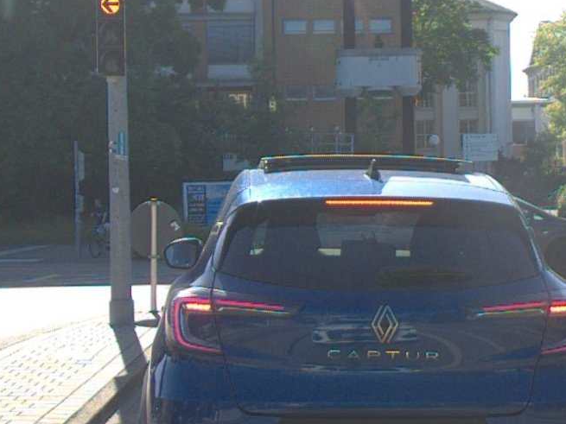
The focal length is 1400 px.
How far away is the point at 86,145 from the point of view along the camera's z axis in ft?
174

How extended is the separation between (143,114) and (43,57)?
170 inches

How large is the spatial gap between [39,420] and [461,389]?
4.02m

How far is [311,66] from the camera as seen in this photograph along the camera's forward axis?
79412 millimetres

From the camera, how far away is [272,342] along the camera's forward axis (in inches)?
193

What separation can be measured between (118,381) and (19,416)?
1.52 m

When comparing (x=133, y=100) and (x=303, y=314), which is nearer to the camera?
(x=303, y=314)

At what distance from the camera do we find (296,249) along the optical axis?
5.07 m

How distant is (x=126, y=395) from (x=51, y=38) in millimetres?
43364

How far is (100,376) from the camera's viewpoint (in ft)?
33.6

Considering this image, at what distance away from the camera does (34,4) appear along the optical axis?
1994 inches

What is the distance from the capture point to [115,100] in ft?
173

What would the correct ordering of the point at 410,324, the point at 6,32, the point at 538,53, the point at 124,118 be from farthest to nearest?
the point at 538,53
the point at 124,118
the point at 6,32
the point at 410,324

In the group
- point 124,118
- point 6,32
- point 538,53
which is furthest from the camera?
point 538,53

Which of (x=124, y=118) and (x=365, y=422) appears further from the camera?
(x=124, y=118)

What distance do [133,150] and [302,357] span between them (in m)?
49.3

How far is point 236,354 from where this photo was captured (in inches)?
194

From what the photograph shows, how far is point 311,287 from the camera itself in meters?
4.90

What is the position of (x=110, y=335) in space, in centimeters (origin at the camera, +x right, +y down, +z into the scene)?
(-157, 107, 1286)

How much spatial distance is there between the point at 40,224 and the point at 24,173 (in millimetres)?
3834

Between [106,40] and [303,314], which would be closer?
[303,314]

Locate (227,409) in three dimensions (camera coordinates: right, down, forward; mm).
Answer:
(-189, 653, 4867)

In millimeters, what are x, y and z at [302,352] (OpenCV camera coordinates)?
(67, 466, 4869)
